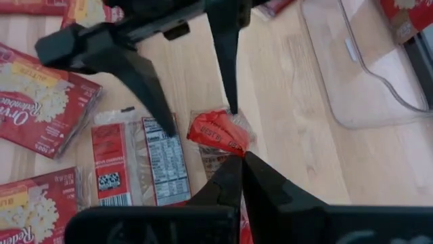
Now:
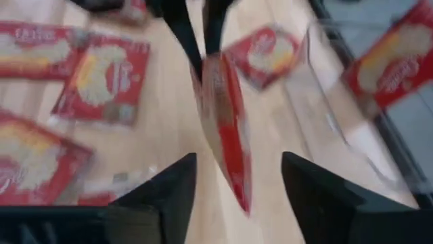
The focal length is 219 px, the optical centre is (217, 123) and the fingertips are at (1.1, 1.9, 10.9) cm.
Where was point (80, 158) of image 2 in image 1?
[88, 93]
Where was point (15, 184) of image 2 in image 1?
[33, 117]
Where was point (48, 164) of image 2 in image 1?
[59, 98]
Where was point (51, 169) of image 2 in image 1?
[63, 103]
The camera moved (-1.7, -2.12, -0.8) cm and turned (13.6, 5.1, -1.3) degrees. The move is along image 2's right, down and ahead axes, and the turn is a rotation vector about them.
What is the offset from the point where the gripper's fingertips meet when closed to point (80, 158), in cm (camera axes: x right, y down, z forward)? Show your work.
Match in image 1: (88, 93)
Lens distortion: small
Corrected for the turn = (88, 93) rotated by (-13.6, -5.1, 1.3) degrees = (61, 142)
Parallax in x = 61 - 80 = -19 px
Pixels from centre = 61 - 217 = -156 px
Depth = (focal length * move right - pixels from centre * move ahead) / parallax = (219 * (-1.7) - (-156) * (-0.8)) / (-19) = (-372.3 - 124.8) / (-19) = -497.1 / (-19) = 26.2 cm
Right of the camera ≈ -16.5 cm
Down from the camera ≈ 4.3 cm
From the fingertips = (right, down, depth) - fingertips = (-16.5, 4.3, 26.2) - (1.1, 1.9, 10.9) = (-17.6, 2.4, 15.3) cm
Between the fingers? no
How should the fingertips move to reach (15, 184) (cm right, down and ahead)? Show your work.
Match in image 1: (33, 117)
Lens distortion: small
Corrected for the turn = (33, 117) rotated by (-13.6, -5.1, 1.3) degrees = (-8, 167)
Parallax in x = -8 - 15 = -23 px
Pixels from centre = -8 - 217 = -225 px
Depth = (focal length * move right - pixels from centre * move ahead) / parallax = (219 * (-1.7) - (-225) * (-0.8)) / (-23) = (-372.3 - 180) / (-23) = -552.3 / (-23) = 24.0 cm
Right of the camera ≈ -22.4 cm
Down from the camera ≈ 6.8 cm
From the fingertips = (right, down, depth) - fingertips = (-22.4, 6.8, 24.0) - (1.1, 1.9, 10.9) = (-23.5, 4.9, 13.1) cm
Between the fingers? no
